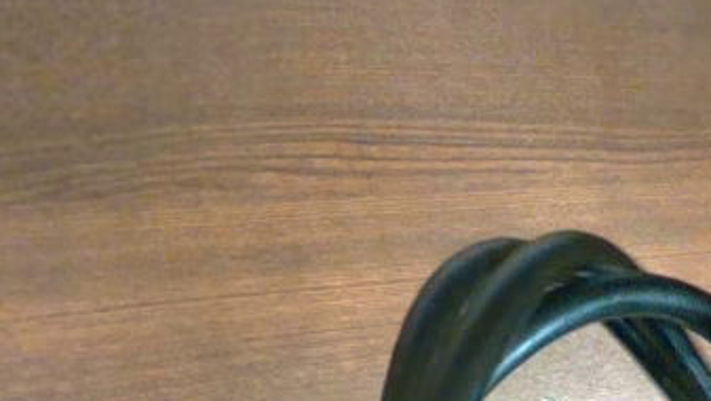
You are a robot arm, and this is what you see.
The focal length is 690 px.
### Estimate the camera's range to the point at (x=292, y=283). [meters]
0.403 meters.

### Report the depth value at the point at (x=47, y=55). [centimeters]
40.4 centimeters.

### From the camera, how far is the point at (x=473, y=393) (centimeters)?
7.9 centimeters.

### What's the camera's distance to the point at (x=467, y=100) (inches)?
18.8 inches.

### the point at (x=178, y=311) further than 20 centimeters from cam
Yes.

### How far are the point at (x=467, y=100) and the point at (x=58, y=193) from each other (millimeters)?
263 millimeters.

